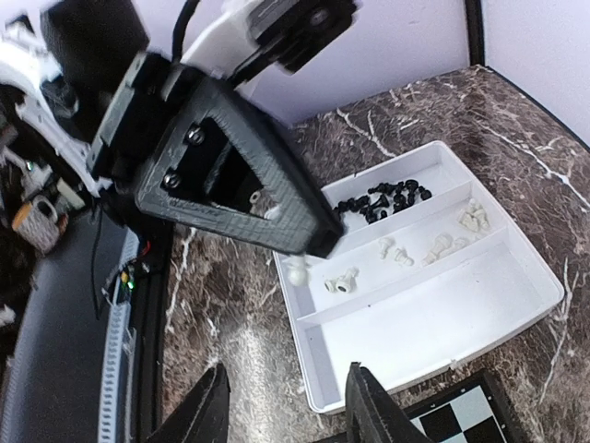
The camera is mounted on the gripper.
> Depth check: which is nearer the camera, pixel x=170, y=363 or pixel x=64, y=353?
pixel x=170, y=363
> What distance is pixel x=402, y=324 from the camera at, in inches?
about 12.1 in
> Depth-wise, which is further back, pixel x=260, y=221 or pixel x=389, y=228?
pixel x=389, y=228
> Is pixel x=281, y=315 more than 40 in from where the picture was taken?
no
